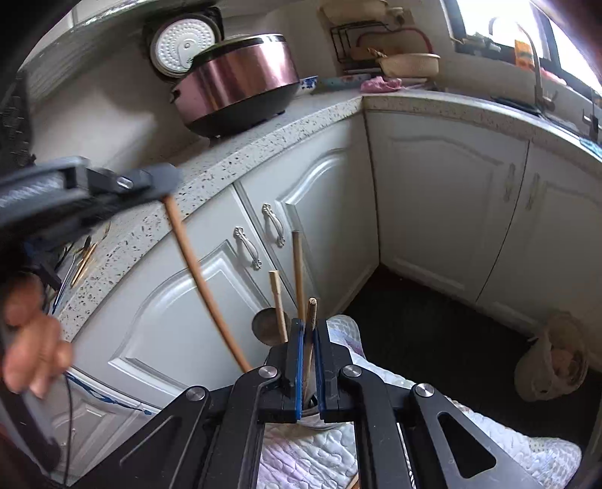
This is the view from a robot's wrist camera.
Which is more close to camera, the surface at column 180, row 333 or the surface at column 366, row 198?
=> The surface at column 180, row 333.
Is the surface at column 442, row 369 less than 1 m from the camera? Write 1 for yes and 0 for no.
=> 1
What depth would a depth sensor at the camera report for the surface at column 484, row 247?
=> 0.557 m.
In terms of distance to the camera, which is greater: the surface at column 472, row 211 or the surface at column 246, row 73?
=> The surface at column 472, row 211.
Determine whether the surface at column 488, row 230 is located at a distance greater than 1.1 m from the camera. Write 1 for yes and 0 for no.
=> 0
